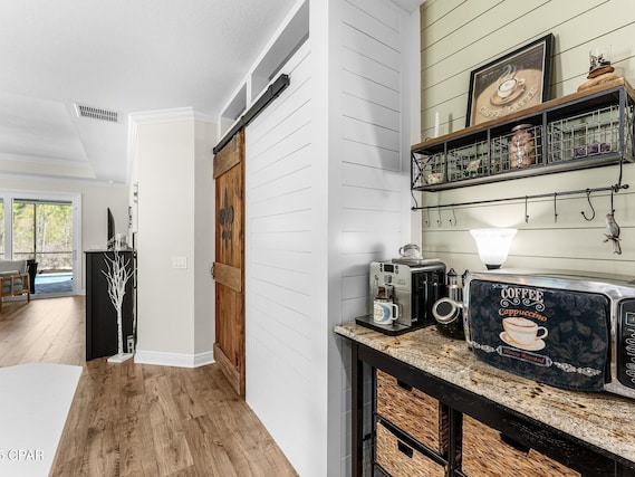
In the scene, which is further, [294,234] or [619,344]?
[294,234]

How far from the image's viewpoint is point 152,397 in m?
2.69

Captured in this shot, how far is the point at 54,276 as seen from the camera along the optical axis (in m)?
7.20

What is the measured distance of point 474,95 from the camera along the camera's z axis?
60.6 inches

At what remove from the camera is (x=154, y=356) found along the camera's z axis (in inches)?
134

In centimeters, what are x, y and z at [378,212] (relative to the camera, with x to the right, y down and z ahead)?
(33, -14, 176)

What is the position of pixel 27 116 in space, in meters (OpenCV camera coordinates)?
(-3.53, -1.48, 4.04)

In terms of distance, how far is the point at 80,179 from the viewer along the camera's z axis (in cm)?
711

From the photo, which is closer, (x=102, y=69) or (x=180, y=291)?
(x=102, y=69)

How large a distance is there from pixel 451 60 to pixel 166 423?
2880mm

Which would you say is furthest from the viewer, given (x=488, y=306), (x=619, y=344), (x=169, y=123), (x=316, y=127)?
(x=169, y=123)

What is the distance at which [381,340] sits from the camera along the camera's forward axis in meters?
1.33

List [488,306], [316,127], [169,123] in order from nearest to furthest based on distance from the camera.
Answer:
[488,306] → [316,127] → [169,123]

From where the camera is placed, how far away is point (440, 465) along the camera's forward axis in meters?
1.11

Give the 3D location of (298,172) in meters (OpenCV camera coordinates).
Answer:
(-0.11, -0.37, 1.84)

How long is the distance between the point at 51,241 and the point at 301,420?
25.7 ft

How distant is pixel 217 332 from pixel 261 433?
4.85 feet

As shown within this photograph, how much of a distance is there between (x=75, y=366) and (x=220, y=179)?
232cm

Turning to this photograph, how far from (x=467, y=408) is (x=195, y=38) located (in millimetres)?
2516

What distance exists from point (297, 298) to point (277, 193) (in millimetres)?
683

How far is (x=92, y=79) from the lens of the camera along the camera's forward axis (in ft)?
8.92

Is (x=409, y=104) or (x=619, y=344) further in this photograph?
(x=409, y=104)

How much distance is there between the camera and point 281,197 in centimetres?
204
